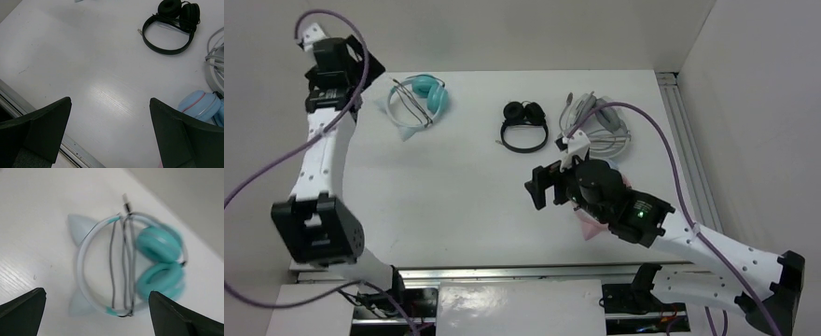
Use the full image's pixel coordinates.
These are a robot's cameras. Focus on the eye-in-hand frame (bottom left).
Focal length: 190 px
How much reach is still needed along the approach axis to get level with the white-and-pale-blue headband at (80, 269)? approximately 0.143 metres
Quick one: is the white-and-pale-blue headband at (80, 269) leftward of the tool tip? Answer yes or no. yes
